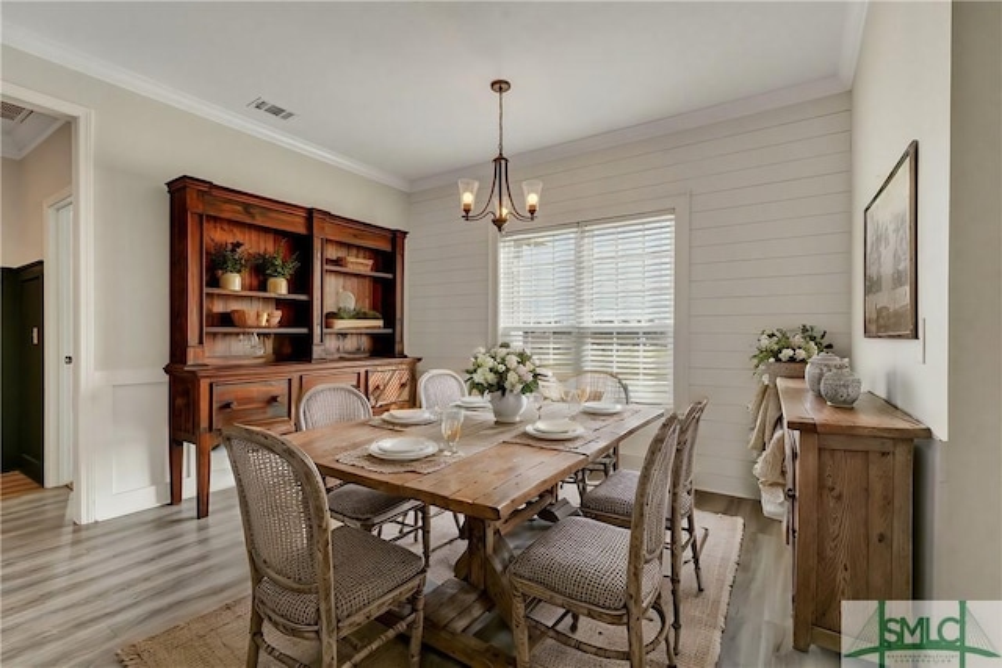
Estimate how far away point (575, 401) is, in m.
2.86
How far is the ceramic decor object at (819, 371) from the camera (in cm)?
226.2
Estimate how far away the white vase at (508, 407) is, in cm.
248.2
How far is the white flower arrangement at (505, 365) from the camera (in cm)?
239.1
